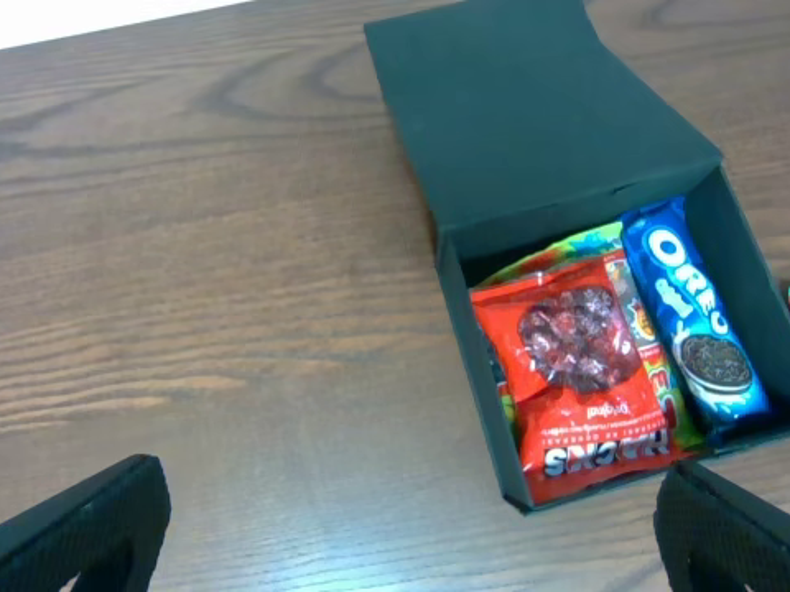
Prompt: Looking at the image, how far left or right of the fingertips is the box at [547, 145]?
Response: Right by 10.2 cm.

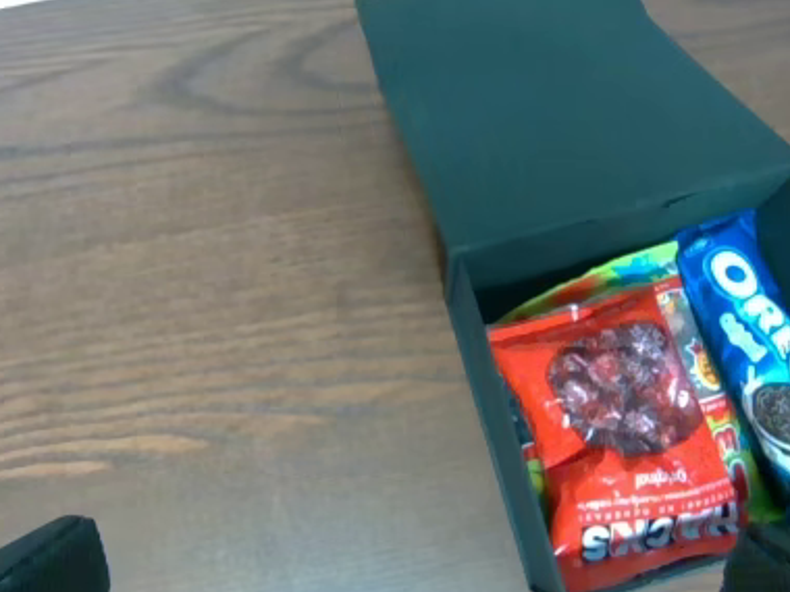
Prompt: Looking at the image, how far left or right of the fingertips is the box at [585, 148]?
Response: Right by 10.3 cm.

